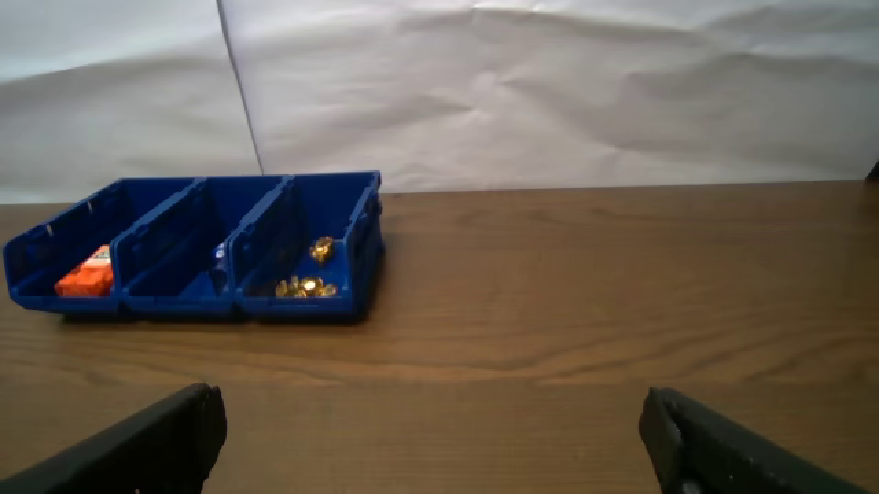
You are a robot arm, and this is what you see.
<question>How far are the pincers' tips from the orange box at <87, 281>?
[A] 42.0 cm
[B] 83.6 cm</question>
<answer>[A] 42.0 cm</answer>
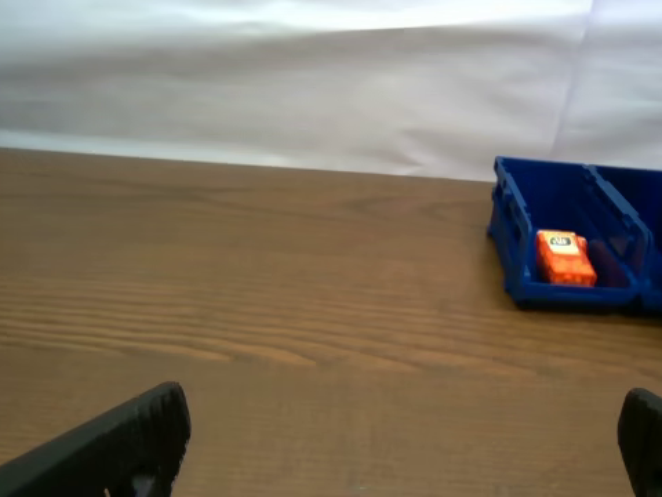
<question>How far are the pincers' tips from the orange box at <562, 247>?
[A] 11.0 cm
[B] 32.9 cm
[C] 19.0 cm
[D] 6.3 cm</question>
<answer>[B] 32.9 cm</answer>
